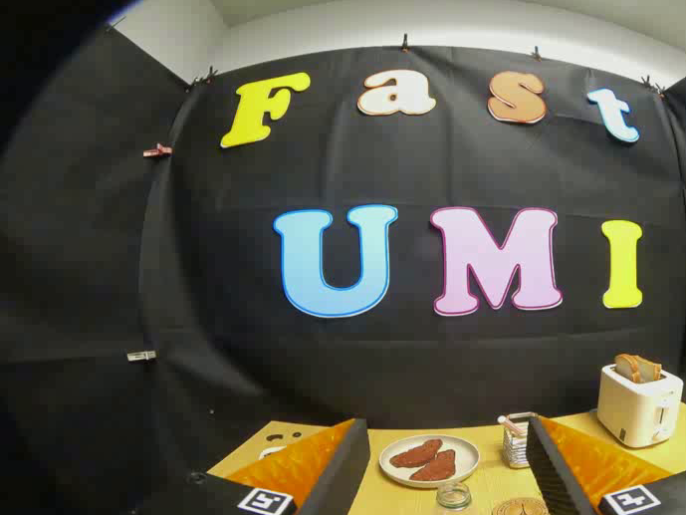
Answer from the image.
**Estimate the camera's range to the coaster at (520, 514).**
284 millimetres

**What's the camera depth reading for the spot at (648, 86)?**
770 millimetres

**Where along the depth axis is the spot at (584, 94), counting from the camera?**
804 millimetres

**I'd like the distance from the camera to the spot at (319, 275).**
798 millimetres

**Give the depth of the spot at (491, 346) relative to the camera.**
699 millimetres

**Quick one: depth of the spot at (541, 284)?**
708 millimetres

